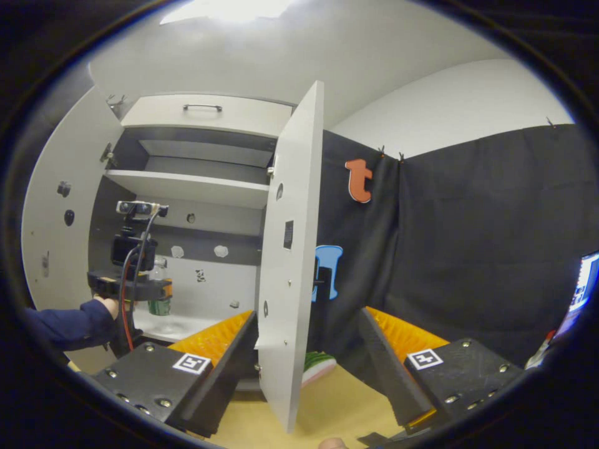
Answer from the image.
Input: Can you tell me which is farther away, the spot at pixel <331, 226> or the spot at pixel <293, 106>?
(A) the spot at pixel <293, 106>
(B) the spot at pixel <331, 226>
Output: B
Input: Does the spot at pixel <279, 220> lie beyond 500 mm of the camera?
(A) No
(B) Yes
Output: A
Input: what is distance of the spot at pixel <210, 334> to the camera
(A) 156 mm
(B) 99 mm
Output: B
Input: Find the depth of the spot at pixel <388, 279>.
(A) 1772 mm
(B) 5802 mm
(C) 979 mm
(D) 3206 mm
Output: C
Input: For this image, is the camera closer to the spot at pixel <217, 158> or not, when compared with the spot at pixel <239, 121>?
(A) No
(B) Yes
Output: A
